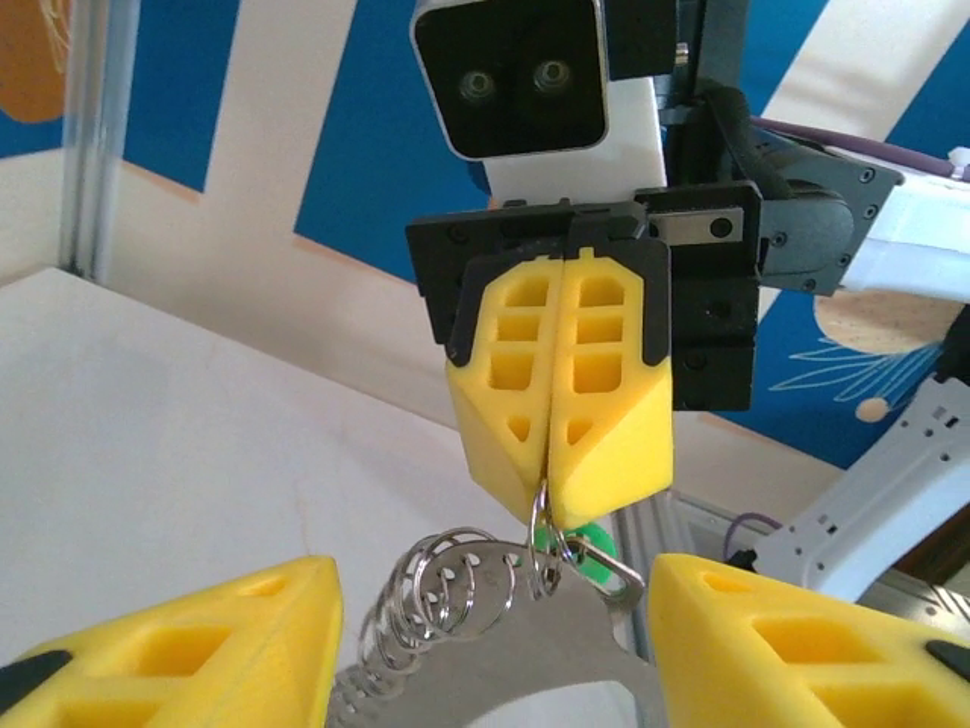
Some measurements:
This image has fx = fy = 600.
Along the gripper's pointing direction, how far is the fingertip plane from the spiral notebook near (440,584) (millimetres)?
It's 23 mm.
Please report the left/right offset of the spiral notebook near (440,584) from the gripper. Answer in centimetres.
About 1.1 cm left, I think.
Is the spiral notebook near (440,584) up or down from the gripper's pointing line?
It's down in the gripper's frame.
